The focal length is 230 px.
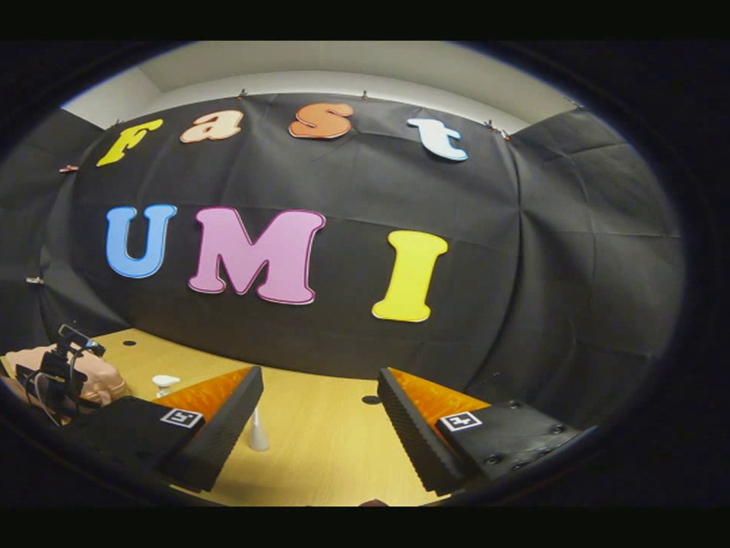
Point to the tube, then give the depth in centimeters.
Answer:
(256, 434), 27.3 centimeters

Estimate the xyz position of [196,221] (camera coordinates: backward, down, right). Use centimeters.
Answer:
(-53.1, -19.4, -48.7)

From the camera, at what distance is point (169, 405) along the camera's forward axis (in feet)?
0.183

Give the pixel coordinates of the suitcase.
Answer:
(94, 377)

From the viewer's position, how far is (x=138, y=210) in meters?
0.473

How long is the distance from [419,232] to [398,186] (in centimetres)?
15.6

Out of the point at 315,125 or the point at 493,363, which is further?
the point at 493,363

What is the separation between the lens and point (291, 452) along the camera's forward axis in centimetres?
30.2

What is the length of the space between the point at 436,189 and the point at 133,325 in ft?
4.019

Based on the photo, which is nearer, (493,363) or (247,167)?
(247,167)

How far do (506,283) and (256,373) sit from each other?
0.797 metres

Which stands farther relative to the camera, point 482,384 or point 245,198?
point 482,384

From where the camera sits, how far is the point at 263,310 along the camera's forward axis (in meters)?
0.595

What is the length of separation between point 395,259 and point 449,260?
6.73 inches

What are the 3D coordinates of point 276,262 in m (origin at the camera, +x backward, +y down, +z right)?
(-0.581, -0.036, -0.232)

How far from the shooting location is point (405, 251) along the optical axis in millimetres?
622

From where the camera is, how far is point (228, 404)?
75mm

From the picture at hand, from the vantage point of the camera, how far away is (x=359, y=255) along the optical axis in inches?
23.97

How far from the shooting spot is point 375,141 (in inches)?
22.86
